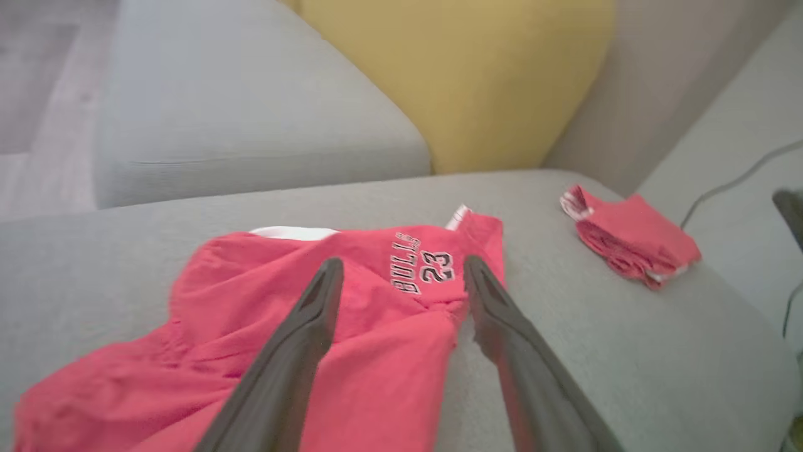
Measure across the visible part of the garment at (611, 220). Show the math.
True size ≈ 17.6 cm
Edges: (571, 187), (678, 275)
Size in the image = √((678 − 571)² + (275 − 187)²) = 139 px
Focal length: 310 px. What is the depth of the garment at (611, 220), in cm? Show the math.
Distance from the camera = focal length × true size / size in the image = 310 × 17.6 / 139 = 39.3 cm
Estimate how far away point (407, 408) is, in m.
0.174
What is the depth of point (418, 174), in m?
0.643
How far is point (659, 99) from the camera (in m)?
0.586
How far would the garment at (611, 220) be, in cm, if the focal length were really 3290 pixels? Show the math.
Distance from the camera = focal length × true size / size in the image = 3290 × 17.6 / 139 = 416.6 cm
